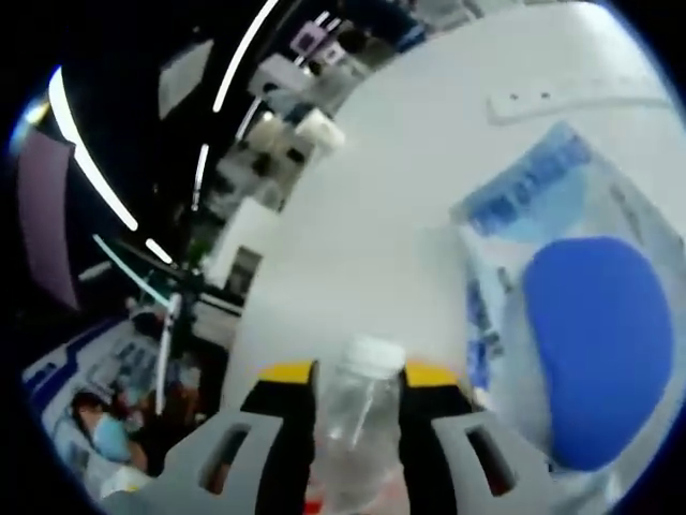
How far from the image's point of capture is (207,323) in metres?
1.331

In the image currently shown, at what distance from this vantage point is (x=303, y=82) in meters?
3.828

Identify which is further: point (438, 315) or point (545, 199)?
point (438, 315)

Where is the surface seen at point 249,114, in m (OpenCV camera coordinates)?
(-2.215, -3.117, 3.684)

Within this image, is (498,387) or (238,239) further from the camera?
(238,239)

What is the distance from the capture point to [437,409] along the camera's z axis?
0.064 m

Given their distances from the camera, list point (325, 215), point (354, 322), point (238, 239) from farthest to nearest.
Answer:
point (238, 239)
point (325, 215)
point (354, 322)

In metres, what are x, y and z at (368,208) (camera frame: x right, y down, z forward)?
(0.014, -0.055, 0.231)

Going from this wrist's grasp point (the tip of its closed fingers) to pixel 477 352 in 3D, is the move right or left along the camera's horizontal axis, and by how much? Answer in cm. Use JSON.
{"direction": "right", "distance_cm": 4.8}

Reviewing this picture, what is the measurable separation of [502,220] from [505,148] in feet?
0.250

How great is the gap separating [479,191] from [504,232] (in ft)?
0.089

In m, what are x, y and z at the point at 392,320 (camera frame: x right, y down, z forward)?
(0.026, 0.039, 0.149)

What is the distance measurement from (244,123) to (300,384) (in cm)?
522.3

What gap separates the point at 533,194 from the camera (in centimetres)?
8.9

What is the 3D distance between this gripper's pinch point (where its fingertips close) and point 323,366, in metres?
0.072

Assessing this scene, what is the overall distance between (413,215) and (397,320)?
3.32 inches

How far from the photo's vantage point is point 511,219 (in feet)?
0.325

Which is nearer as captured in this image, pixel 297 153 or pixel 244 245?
pixel 244 245

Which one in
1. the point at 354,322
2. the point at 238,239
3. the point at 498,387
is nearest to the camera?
the point at 498,387

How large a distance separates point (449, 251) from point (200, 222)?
15.780 feet

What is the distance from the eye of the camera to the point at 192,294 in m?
0.471

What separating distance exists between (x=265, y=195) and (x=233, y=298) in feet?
6.095

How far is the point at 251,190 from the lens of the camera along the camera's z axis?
4218 mm

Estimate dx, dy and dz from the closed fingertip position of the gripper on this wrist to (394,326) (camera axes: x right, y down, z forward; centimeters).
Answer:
(1.6, -1.3, 1.8)

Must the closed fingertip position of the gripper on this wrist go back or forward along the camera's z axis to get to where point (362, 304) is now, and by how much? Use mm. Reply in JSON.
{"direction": "forward", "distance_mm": 50}

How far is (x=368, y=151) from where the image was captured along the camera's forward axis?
0.296 meters

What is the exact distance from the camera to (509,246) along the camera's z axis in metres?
0.097
